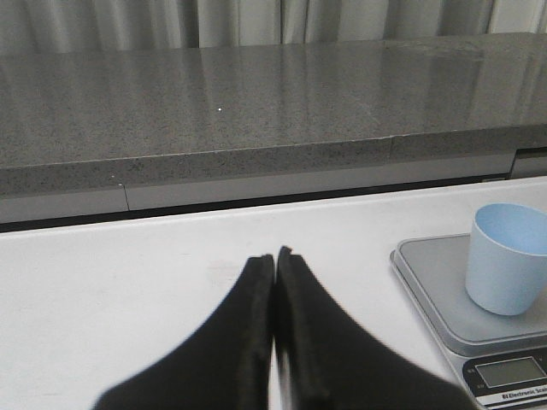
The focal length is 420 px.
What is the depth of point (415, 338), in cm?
41.4
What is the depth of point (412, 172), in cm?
64.8
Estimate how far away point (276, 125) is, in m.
0.638
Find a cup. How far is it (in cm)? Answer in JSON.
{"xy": [506, 269], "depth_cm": 36.5}
